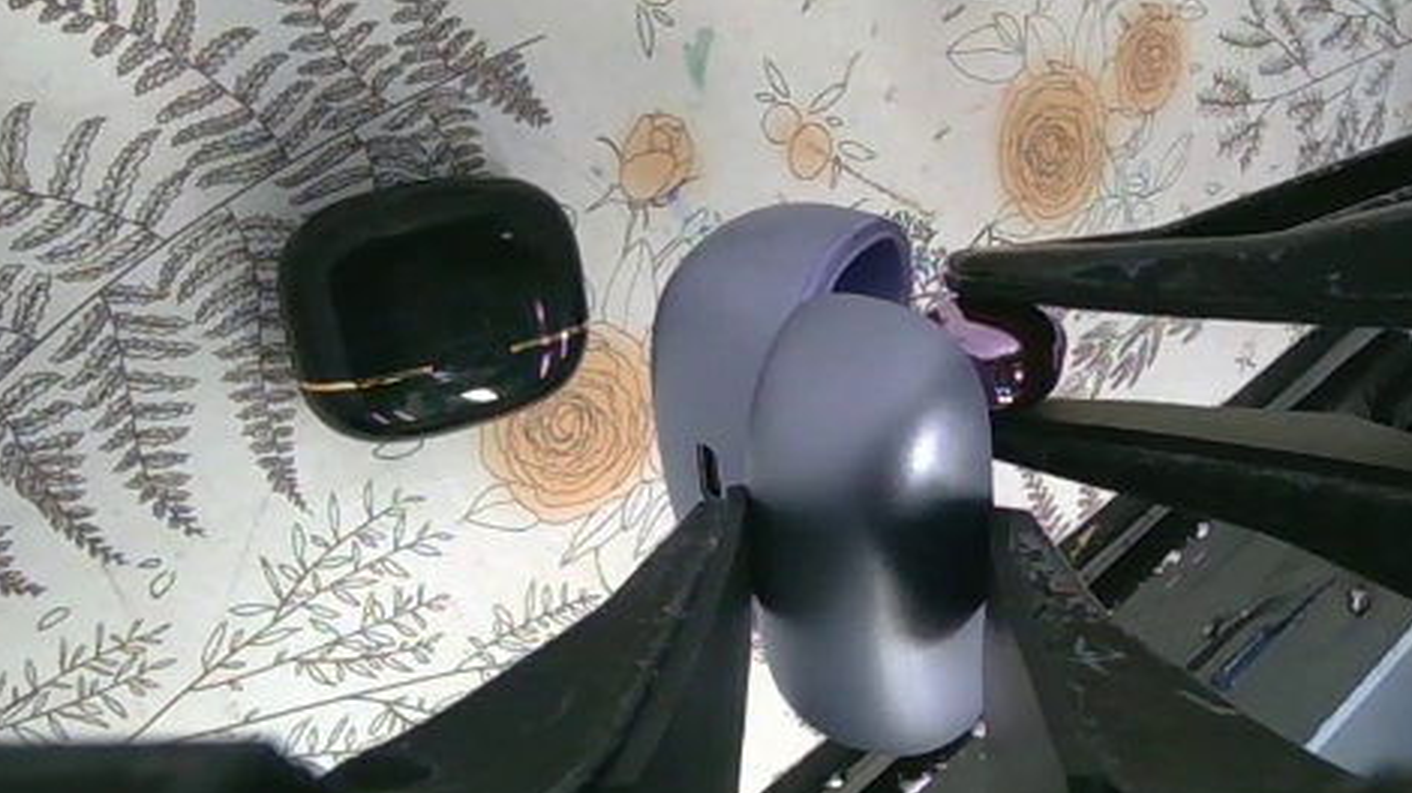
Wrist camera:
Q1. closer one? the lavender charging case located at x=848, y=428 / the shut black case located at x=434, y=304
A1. the lavender charging case

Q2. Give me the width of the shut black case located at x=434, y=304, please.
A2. I'd estimate 5.1 cm.

